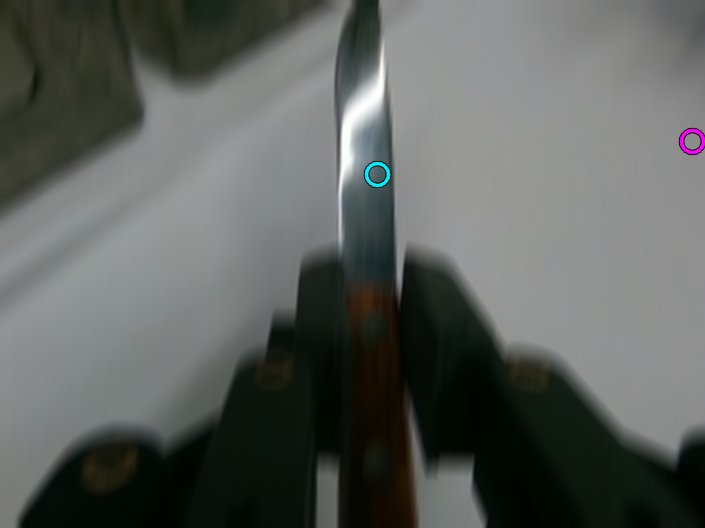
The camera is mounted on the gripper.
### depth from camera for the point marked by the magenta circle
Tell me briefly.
21.5 cm from the camera.

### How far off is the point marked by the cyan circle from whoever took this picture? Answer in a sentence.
It's roughly 10.8 cm from the lens.

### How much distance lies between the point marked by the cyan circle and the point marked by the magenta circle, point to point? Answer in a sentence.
I get 18.2 cm.

